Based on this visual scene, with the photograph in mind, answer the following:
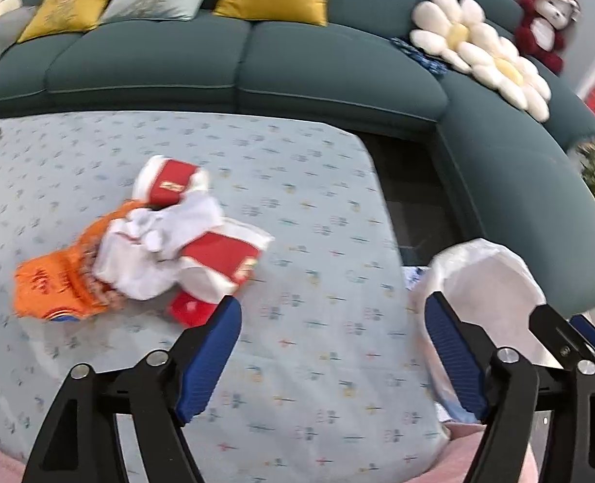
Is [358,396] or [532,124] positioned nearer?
[358,396]

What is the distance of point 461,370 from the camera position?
0.260ft

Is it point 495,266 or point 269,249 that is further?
point 495,266

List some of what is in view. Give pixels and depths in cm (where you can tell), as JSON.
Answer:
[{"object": "table", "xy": [311, 202], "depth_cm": 42.1}, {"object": "teal sofa", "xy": [282, 66], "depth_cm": 76.3}, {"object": "white bag", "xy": [481, 280], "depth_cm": 44.9}, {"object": "orange wrapper", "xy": [58, 280]}]

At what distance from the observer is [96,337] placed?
0.266 metres

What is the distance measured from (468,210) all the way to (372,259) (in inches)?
20.65

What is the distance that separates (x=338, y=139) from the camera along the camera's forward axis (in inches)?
20.12

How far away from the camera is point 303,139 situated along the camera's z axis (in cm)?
49.3

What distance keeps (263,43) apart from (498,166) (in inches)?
31.77

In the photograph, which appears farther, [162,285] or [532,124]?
[532,124]

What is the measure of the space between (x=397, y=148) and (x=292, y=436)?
1.252m

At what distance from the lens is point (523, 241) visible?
565 mm

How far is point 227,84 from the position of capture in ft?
2.510

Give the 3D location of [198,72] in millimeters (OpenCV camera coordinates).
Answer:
(-300, -477, 732)

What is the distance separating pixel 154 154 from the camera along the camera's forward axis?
1.364 feet

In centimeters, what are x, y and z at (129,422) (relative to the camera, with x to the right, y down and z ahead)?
(-17.7, 18.8, 23.0)

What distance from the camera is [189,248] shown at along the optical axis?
291 millimetres

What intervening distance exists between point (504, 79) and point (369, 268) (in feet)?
4.015
